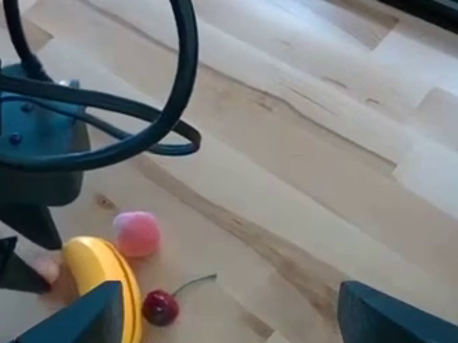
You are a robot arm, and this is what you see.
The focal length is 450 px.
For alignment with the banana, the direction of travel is left.
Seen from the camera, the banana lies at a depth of 28.9 cm.
